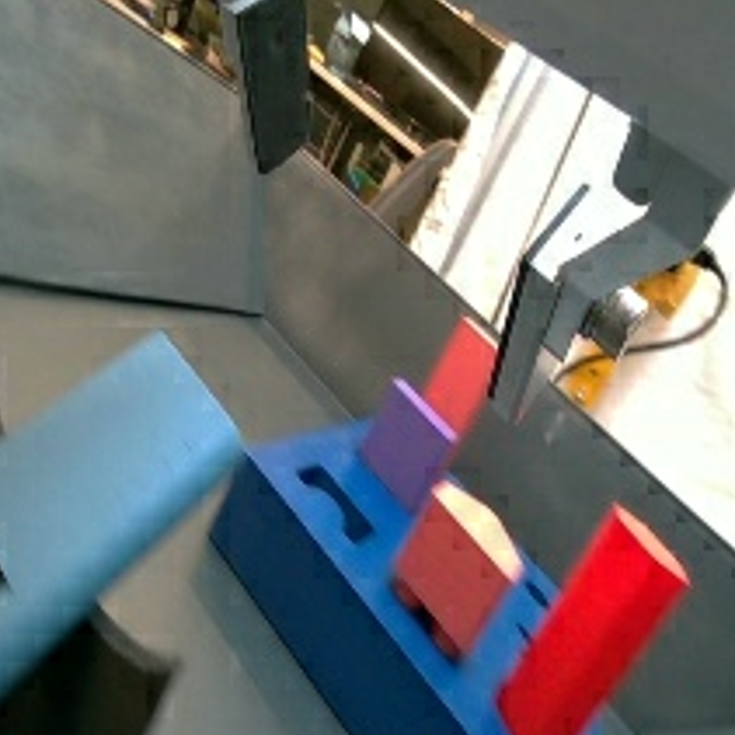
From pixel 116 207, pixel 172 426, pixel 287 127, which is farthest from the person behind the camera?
pixel 116 207

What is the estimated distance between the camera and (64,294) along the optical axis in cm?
41.5

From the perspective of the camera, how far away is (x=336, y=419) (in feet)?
1.854

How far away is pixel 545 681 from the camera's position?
27.6 centimetres

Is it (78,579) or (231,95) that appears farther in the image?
(231,95)

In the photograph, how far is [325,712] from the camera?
0.288 metres

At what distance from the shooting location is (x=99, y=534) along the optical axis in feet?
0.540

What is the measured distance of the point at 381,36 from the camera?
321.7cm

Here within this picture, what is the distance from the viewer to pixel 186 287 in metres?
0.532

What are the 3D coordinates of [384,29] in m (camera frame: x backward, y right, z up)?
(-3.207, 0.104, 1.515)

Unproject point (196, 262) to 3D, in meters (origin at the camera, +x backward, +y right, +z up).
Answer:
(-0.548, -0.173, 0.080)

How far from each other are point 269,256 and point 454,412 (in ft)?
1.029

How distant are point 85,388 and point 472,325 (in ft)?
1.003

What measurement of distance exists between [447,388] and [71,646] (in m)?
0.314

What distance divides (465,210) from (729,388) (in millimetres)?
312

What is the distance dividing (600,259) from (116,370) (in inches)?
6.53

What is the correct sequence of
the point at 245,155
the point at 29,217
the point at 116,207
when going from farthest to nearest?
the point at 245,155, the point at 116,207, the point at 29,217

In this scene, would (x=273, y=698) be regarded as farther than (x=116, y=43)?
No

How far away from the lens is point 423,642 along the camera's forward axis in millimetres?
290

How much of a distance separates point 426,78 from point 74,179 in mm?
2933

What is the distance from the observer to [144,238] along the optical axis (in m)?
0.489

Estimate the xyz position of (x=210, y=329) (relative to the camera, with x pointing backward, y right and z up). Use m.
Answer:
(-0.532, -0.154, 0.028)

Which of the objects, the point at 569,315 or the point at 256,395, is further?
the point at 256,395
